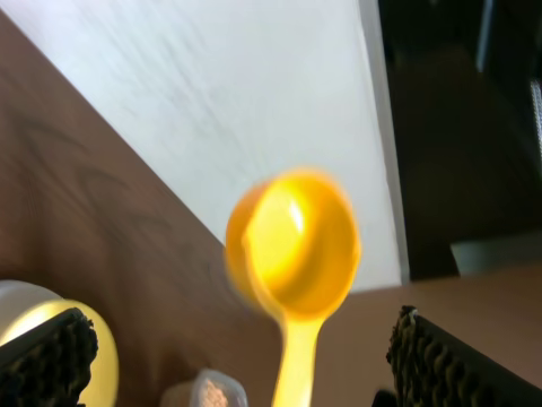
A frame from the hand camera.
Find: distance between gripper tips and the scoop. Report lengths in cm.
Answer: 8.2cm
